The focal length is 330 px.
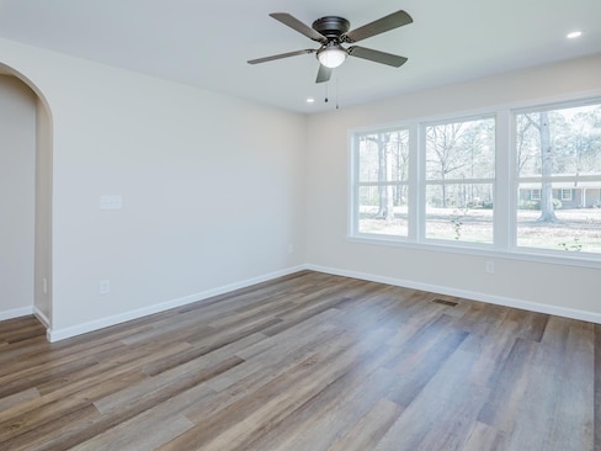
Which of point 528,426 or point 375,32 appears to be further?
point 375,32

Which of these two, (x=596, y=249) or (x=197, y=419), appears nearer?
(x=197, y=419)

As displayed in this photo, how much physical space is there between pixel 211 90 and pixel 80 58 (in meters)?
1.38

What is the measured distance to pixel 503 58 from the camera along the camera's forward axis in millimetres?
3178

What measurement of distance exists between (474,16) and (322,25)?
119 centimetres

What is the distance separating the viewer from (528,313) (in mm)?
3473

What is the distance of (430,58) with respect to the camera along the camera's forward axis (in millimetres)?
3200

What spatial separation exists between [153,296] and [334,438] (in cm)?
284

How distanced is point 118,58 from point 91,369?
2.81 meters

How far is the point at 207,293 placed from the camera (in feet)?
14.5

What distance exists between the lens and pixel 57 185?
3248mm

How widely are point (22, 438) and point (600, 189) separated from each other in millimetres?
4997

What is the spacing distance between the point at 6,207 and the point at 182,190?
5.73 ft

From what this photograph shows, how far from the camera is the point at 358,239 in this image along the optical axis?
16.8 feet

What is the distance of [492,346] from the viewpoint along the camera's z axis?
109 inches

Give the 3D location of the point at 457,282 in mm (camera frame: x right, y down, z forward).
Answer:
(2040, 736, 4116)

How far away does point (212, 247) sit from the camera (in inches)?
176

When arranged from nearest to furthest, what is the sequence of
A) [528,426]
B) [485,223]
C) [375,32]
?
[528,426] → [375,32] → [485,223]

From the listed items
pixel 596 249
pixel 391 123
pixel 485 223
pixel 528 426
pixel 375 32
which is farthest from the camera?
pixel 391 123

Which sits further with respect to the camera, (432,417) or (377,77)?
(377,77)

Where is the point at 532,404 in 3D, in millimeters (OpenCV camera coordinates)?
(1486, 1142, 2006)

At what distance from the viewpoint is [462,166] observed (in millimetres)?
4106

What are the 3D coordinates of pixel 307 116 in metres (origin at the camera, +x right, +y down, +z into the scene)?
(0.14, -1.89, 5.68)
